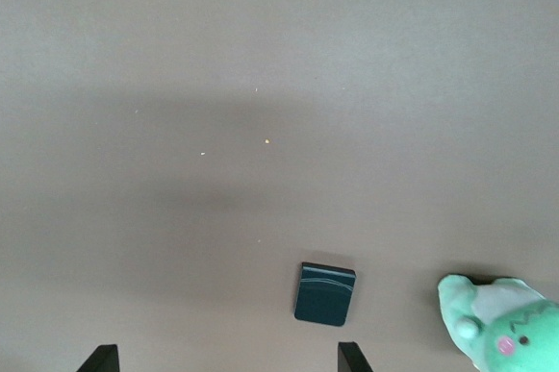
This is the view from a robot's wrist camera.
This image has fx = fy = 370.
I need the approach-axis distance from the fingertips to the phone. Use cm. Approx. 33.2 centimetres
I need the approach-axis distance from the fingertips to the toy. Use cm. Approx. 17.5 centimetres
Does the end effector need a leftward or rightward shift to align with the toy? Right
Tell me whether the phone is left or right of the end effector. Right
